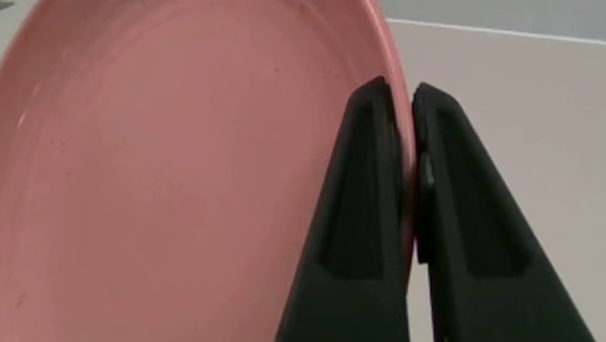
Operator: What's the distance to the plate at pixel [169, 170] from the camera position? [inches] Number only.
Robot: 6.8
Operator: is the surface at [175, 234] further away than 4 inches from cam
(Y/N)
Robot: Y
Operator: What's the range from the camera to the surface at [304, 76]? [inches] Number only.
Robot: 5.8
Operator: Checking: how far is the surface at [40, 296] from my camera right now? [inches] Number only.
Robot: 7.6
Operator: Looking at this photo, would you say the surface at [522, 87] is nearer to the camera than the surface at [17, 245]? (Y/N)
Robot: N
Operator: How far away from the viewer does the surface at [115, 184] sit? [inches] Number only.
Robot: 7.2
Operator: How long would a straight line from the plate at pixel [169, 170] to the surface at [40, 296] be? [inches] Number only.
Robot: 2.4
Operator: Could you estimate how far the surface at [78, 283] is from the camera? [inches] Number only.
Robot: 7.4
